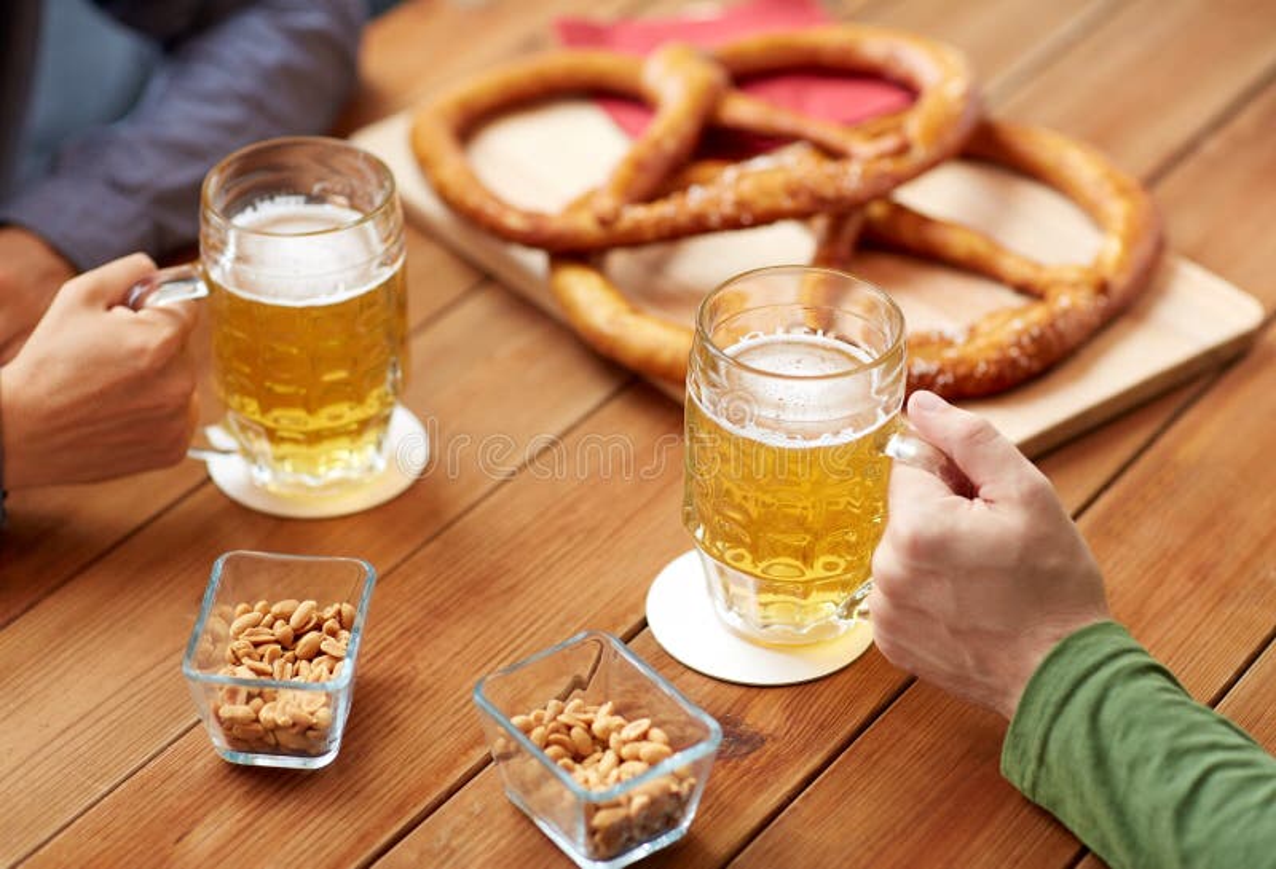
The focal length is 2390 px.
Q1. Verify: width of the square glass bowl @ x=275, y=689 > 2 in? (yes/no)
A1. yes

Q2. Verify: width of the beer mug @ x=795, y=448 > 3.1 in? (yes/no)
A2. yes

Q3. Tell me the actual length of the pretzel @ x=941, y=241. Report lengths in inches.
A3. 11.7 in

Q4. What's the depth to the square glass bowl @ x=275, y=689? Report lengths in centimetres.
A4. 95.2 cm

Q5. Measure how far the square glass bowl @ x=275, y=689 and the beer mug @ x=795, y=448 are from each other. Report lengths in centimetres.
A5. 22.8 cm

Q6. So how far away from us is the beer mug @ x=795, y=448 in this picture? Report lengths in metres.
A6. 0.951 m

